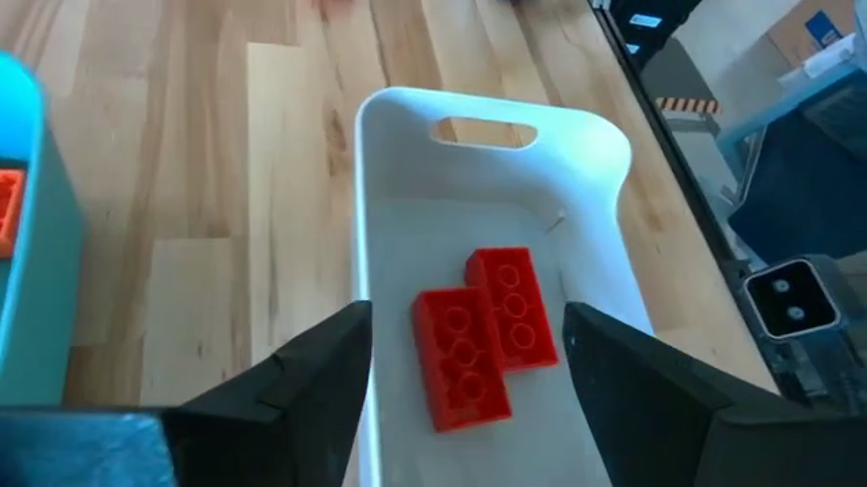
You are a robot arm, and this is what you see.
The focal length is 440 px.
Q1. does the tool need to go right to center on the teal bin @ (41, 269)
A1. no

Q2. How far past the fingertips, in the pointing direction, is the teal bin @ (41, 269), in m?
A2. 0.029

